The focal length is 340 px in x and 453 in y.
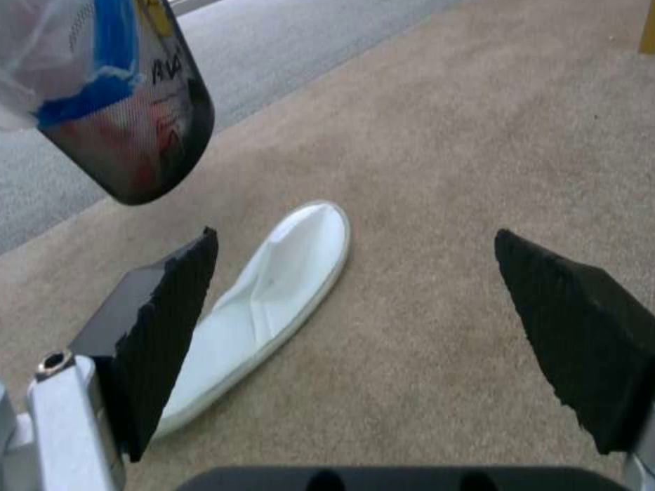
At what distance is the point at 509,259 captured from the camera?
112 mm

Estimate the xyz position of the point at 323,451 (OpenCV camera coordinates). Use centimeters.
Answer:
(-0.3, 11.5, 25.5)

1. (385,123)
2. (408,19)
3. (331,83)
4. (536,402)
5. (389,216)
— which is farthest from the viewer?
(408,19)

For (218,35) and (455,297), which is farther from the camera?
(218,35)

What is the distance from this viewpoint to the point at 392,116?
0.619 meters

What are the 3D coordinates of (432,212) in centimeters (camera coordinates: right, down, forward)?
(12.9, -3.0, 42.0)

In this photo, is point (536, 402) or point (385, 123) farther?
point (385, 123)

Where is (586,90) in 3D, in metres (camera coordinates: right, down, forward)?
(0.404, -0.182, 0.528)

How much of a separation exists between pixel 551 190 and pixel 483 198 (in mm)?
74

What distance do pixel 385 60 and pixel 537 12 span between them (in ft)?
1.273

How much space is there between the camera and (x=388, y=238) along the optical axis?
405 millimetres

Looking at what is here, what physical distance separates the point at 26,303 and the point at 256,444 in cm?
41.9

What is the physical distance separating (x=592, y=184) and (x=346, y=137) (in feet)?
1.175

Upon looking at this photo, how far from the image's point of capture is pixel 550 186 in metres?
0.400

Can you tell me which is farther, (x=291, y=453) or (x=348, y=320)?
(x=348, y=320)

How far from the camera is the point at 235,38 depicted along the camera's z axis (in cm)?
143.9

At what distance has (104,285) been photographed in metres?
0.464

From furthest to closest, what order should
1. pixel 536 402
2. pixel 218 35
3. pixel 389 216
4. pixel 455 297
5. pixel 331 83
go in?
pixel 218 35 → pixel 331 83 → pixel 389 216 → pixel 455 297 → pixel 536 402

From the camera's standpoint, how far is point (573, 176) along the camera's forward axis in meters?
0.401

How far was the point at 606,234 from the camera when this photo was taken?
13.10 inches

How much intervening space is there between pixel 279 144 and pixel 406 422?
0.478 m

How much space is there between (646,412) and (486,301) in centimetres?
25.7

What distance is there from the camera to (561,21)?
2.470ft
